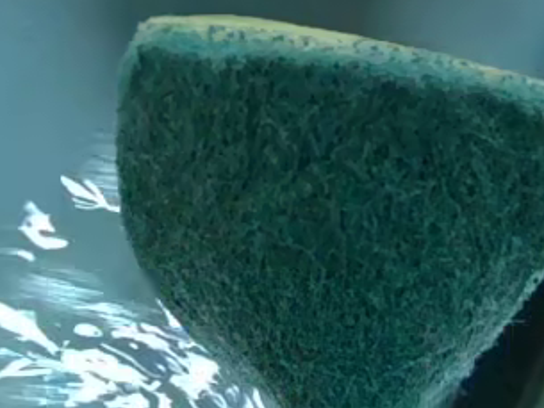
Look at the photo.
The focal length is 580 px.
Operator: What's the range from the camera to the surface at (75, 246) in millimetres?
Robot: 140 millimeters
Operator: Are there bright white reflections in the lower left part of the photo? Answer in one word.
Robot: Yes
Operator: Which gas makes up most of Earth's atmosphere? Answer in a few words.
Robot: Nitrogen
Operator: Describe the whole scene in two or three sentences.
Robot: A dark green scouring sponge with a rough, fibrous surface fills most of the view, with a thin pale yellow layer showing along its top edge. Behind it is a blue-grey surface with bright, shiny reflections at the lower left.
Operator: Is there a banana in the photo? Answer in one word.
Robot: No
